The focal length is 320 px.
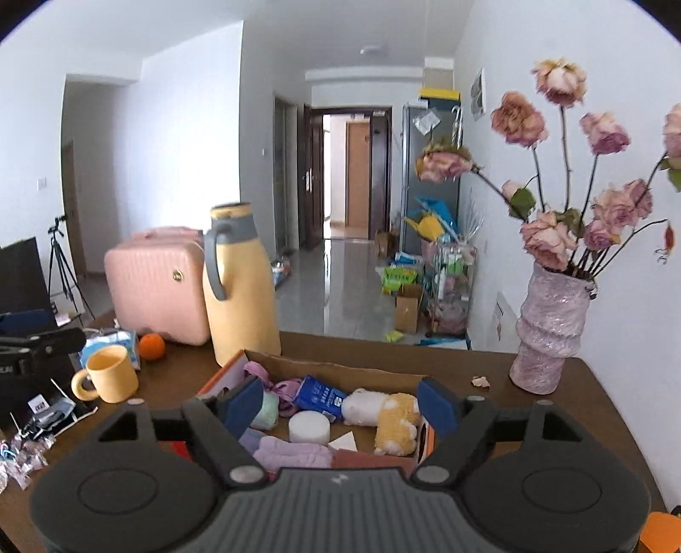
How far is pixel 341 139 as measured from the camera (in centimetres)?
438.5

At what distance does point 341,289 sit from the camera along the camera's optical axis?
3073mm

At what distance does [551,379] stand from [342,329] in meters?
1.909

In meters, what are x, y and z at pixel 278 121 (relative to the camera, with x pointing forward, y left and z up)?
(3.154, 0.734, 2.156)

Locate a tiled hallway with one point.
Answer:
(345, 281)

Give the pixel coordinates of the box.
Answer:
[341,369]

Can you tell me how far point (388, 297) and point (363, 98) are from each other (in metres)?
2.999

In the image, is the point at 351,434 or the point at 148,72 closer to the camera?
the point at 351,434

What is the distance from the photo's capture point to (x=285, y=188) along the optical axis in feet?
12.288

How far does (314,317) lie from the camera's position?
252.9 cm

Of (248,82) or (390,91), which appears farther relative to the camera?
(390,91)

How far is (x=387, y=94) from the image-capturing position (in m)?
3.662

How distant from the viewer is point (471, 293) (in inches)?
78.23

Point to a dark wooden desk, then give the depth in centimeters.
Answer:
[383, 353], 64.8 centimeters

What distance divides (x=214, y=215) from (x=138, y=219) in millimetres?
3264

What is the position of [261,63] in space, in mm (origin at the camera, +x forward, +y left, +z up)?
(2406, 805, 2451)

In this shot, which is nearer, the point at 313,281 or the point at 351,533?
the point at 351,533

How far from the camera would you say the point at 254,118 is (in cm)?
255.9

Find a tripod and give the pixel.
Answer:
[62, 264]

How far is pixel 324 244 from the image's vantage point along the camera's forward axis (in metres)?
4.627

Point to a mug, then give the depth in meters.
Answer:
[112, 373], 0.444 meters

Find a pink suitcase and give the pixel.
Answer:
(155, 283)

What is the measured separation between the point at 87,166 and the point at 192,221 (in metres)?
1.967
